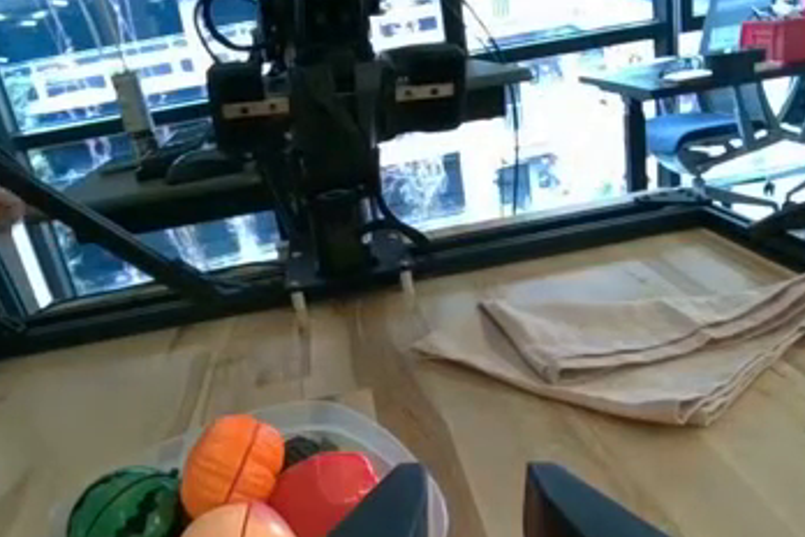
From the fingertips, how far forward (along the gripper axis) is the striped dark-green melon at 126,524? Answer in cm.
17.6 centimetres forward.
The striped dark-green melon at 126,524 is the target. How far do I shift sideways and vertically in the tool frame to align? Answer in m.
It's 0.133 metres left and 0.116 metres down.
